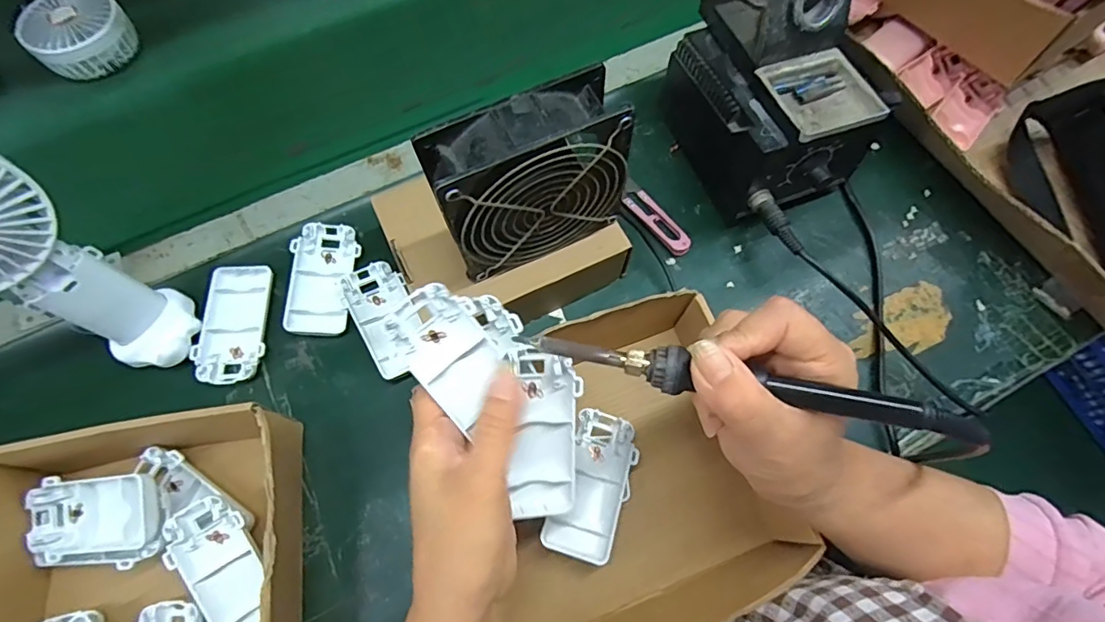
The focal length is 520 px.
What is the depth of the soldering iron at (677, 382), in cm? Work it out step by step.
Edge pixels: (527, 344), (978, 423)
Physical span across the view ~ 20.9 cm
Apparent span = sqrt((978 - 527)**2 + (423 - 344)**2) = 458 px
Depth = focal length * physical span / apparent span = 520 * 20.9 / 458 = 23.7 cm
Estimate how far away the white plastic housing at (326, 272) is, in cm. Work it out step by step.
Edge pixels: (327, 224), (317, 336)
Physical span across the view ~ 9.1 cm
Apparent span = sqrt((327 - 317)**2 + (336 - 224)**2) = 112 px
Depth = focal length * physical span / apparent span = 520 * 9.1 / 112 = 42.2 cm
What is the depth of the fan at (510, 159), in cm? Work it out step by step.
Edge pixels: (433, 193), (633, 110)
Physical span across the view ~ 14.0 cm
Apparent span = sqrt((633 - 433)**2 + (193 - 110)**2) = 217 px
Depth = focal length * physical span / apparent span = 520 * 14.0 / 217 = 33.5 cm
